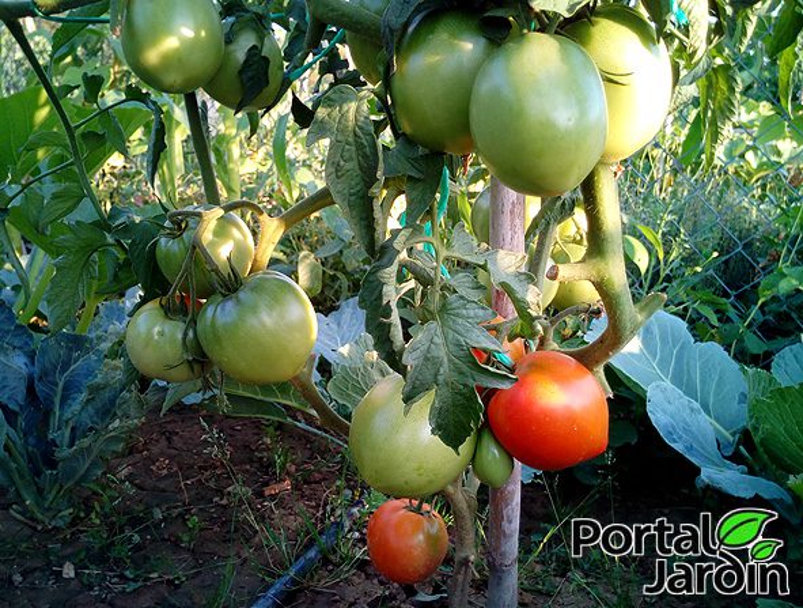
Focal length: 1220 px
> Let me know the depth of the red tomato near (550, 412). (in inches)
27.6 inches
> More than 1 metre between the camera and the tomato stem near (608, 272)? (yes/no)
no
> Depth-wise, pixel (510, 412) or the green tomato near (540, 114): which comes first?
the green tomato near (540, 114)
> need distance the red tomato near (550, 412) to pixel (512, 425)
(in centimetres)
2.7 centimetres
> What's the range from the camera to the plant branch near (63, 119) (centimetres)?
87.7 centimetres
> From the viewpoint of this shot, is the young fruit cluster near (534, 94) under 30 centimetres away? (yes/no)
no
